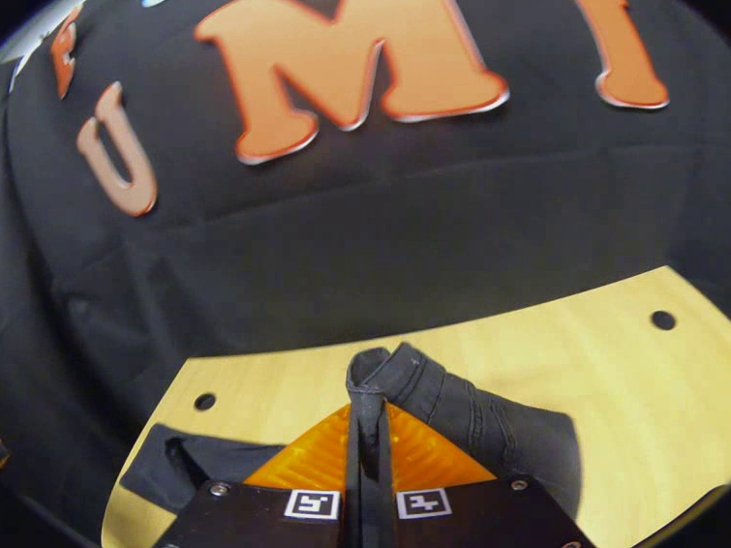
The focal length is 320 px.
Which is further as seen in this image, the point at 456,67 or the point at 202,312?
the point at 202,312

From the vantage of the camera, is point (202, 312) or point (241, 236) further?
point (202, 312)

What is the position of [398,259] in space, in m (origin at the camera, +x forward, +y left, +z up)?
(0.558, -0.060, 0.029)

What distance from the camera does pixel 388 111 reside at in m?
0.39

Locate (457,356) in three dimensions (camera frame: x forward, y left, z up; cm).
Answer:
(45.7, -14.5, -14.8)

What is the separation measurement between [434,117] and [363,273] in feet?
1.10

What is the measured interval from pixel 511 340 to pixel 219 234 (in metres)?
0.56

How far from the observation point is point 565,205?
45.9 centimetres

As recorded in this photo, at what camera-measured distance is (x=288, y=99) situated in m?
0.39

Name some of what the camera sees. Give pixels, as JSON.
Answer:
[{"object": "jeans", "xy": [462, 409]}]

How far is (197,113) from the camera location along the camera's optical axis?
40.4 centimetres

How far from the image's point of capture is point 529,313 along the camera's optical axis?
473 mm

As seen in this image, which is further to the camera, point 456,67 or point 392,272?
point 392,272

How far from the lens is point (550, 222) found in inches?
18.95

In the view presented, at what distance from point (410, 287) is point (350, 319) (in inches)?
6.08

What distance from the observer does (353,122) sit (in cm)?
40.6

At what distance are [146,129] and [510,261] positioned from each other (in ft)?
2.52

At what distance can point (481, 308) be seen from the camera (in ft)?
1.99
